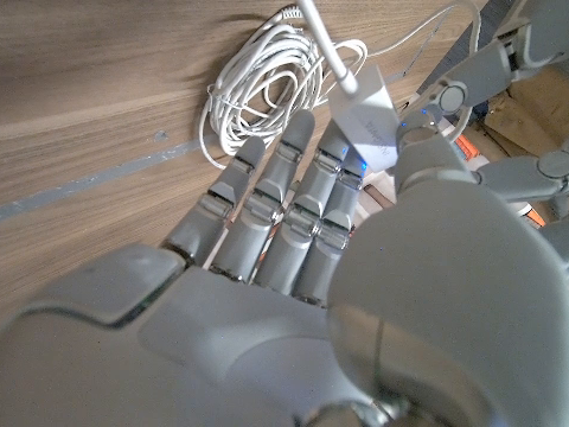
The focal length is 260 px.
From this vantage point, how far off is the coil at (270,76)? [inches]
Somewhere near 11.6 in.
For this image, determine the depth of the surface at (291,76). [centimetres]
I'd estimate 32.5 cm.
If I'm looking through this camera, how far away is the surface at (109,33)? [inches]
The surface at (109,33) sits about 7.8 in away.
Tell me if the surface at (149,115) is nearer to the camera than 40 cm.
yes
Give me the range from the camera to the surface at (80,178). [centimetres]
27.3 cm or so.
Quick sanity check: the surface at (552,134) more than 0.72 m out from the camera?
yes
